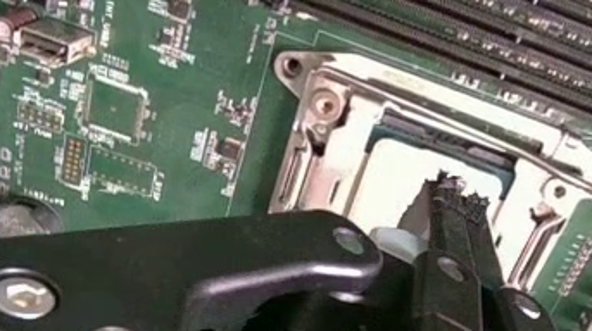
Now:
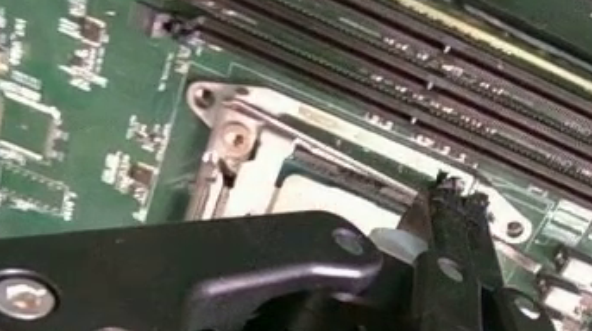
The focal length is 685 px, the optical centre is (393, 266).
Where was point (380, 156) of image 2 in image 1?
[468, 115]
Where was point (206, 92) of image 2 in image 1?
[292, 61]
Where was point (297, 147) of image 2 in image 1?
[386, 111]
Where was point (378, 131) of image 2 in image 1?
[465, 91]
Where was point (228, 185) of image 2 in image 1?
[317, 154]
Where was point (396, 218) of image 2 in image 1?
[486, 176]
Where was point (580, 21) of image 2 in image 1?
out of view
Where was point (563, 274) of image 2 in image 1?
out of view
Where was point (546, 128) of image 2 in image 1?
out of view
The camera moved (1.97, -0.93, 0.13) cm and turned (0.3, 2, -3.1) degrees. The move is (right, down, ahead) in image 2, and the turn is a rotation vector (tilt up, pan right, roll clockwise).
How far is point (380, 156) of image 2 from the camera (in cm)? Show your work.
In image 1: (468, 115)
Lens distortion: small
Without the rotation = (468, 115) rotated by (-0.3, -2, 3.1) degrees = (452, 123)
Disparity in x = 452 - 380 = 72 px
Pixels from centre = 452 - 393 = 59 px
Depth = (focal length · move right - pixels from centre · move ahead) / disparity = (685 · 1.97 - 59 · 0.13) / 72 = (1349.45 - 7.67) / 72 = 1341.78 / 72 = 18.6 cm
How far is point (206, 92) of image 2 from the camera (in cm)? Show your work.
In image 1: (292, 61)
Lens distortion: small
Without the rotation = (292, 61) rotated by (-0.3, -2, 3.1) degrees = (279, 58)
Disparity in x = 279 - 206 = 73 px
Pixels from centre = 279 - 393 = -114 px
Depth = (focal length · move right - pixels from centre · move ahead) / disparity = (685 · 1.97 - (-114) · 0.13) / 73 = (1349.45 - (-14.82)) / 73 = 1364.27 / 73 = 18.7 cm
